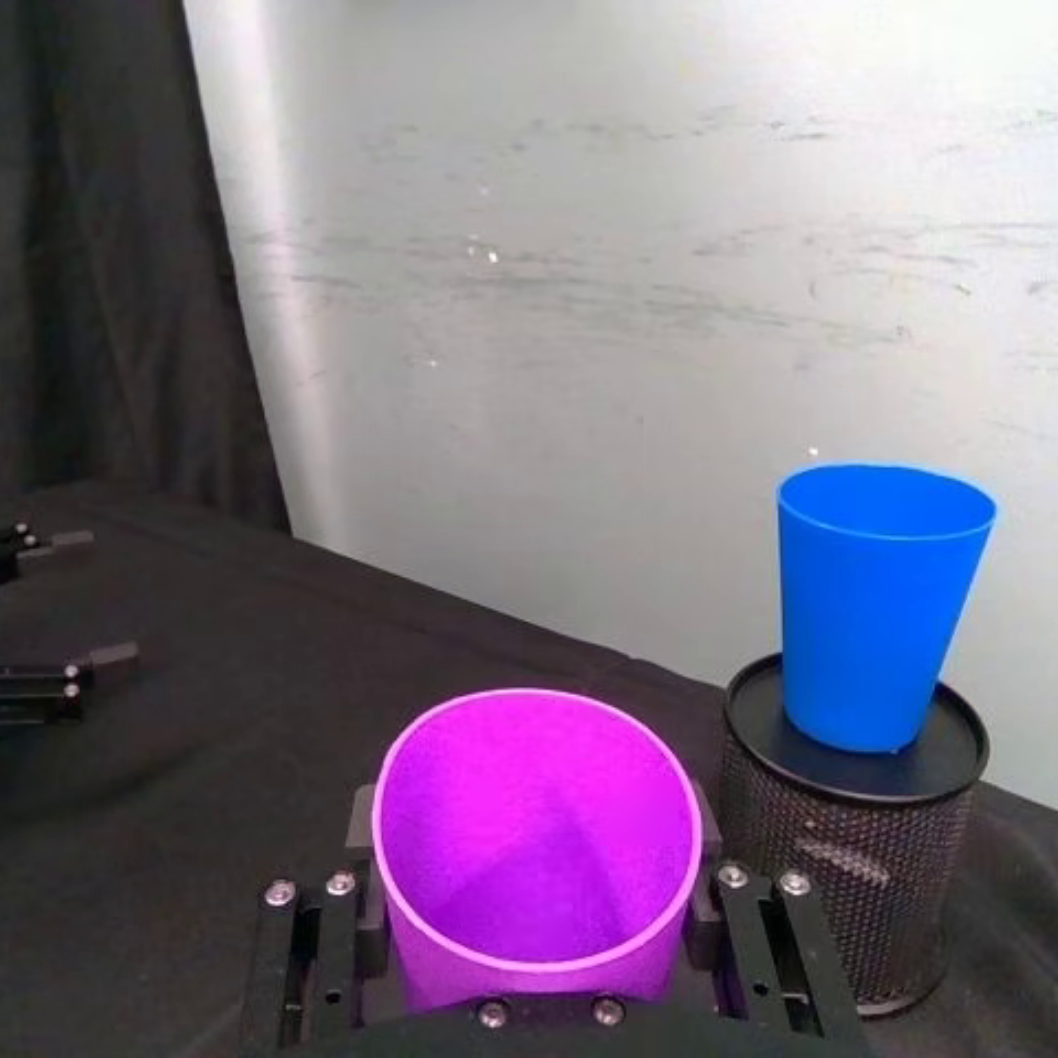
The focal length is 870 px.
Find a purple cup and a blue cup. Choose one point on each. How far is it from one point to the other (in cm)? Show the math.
Purple cup: at (538, 821), depth ≈ 16.8 cm
Blue cup: at (880, 541), depth ≈ 24.4 cm
Offset across the image ≈ 11.6 cm
Depth offset = 24.4 - 16.8 = 7.6 cm
Total distance = √(offset across the image² + depth offset²) = √(11.6² + 7.6²) = 13.9 cm
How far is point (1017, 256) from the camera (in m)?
0.57
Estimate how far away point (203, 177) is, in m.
0.88
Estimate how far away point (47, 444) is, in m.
0.85
